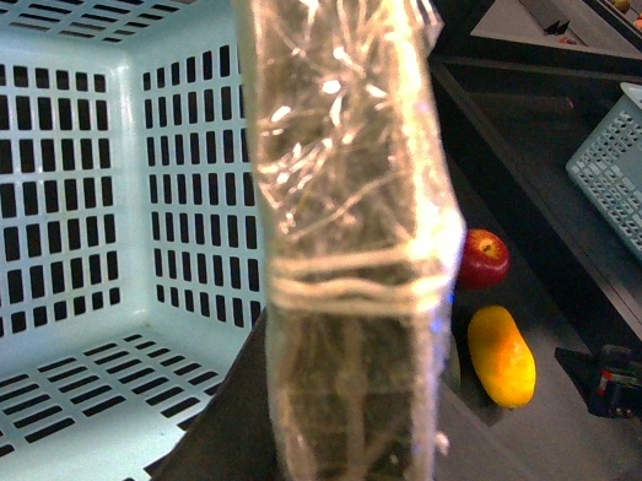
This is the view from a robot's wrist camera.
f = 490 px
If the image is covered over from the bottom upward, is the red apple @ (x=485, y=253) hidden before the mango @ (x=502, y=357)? no
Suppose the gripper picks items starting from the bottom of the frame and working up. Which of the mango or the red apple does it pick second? the red apple
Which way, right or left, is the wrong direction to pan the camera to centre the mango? left
